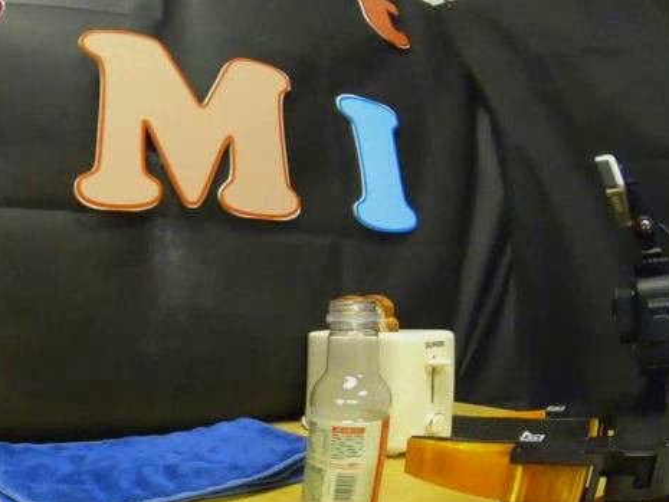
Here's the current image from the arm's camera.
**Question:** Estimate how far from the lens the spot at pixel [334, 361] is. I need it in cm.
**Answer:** 32.8 centimetres

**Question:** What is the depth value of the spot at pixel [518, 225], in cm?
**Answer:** 101.9 centimetres

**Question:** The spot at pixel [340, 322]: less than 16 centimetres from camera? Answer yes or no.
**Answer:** no

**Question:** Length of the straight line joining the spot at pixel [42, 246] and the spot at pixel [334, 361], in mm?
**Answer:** 392 millimetres

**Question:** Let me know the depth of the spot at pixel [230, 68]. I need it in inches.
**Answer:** 27.2 inches

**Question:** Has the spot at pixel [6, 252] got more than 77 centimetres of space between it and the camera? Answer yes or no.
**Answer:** no

